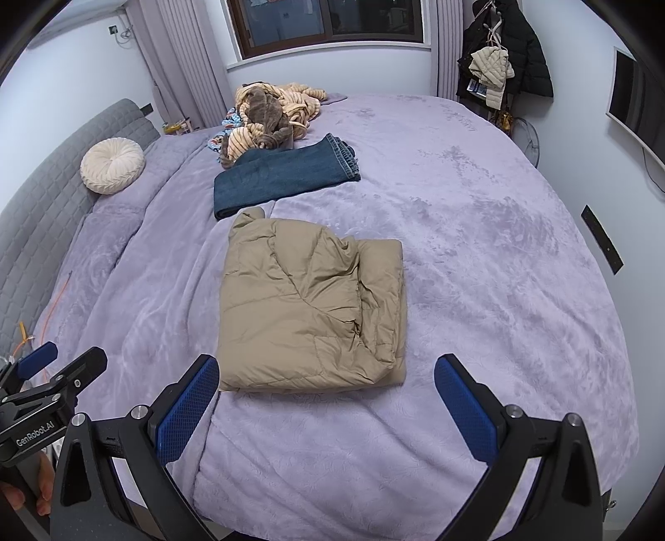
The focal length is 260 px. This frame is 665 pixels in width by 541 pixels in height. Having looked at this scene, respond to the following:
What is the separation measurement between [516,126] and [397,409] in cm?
208.5

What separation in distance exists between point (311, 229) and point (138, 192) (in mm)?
1018

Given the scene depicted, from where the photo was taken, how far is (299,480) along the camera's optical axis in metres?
0.289

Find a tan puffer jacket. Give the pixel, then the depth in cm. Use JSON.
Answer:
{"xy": [312, 304], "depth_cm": 35.3}

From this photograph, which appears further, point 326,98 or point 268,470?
point 326,98

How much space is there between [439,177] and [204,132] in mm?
1411

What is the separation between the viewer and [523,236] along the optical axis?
0.470 m

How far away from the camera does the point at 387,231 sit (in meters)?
0.532

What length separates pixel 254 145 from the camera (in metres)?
0.750

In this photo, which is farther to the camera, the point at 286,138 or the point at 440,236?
the point at 286,138

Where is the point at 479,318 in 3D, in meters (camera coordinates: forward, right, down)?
(0.394, 0.275, 0.063)

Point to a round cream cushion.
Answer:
[112,165]

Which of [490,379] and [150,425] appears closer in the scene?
[150,425]

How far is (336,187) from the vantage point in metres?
0.659

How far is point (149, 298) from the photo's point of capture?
520mm

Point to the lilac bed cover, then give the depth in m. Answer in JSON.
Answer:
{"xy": [478, 250], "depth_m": 0.474}

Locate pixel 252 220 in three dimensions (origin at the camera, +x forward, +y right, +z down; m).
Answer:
(0.475, -0.143, -0.123)

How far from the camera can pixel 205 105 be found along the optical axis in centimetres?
148.7

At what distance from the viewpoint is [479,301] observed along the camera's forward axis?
1.358 ft

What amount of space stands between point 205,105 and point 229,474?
2.220 m
